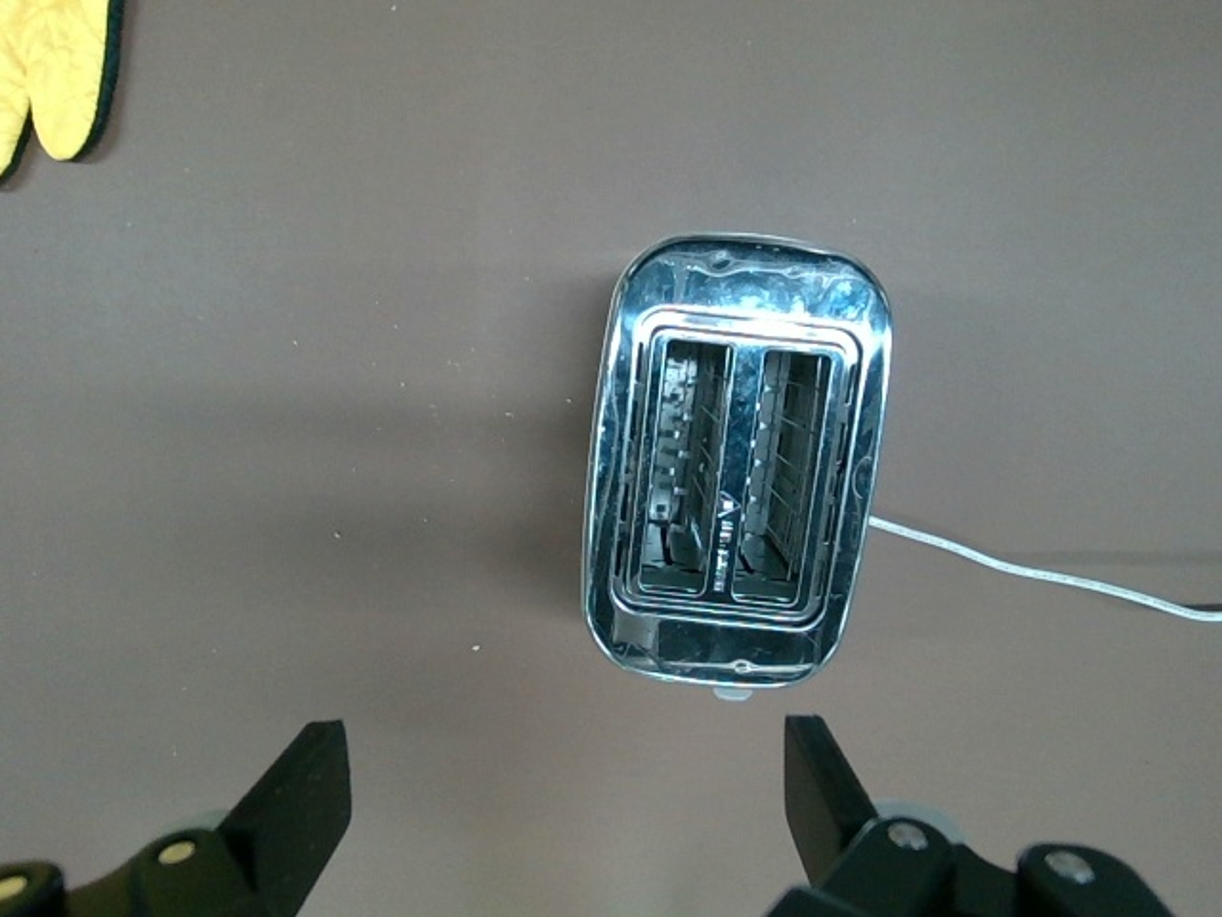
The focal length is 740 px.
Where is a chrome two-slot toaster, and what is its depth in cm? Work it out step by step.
Position in the image: (737, 476)
Opposite edges: (707, 685), (760, 237)
Apparent size = √((760 - 707)² + (685 - 237)²) = 451 px
Real size ≈ 24.8 cm
Depth = focal length × real size / apparent size = 740 × 24.8 / 451 = 40.7 cm
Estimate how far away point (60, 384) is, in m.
0.581
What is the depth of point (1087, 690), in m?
0.599
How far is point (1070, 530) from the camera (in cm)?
57.8
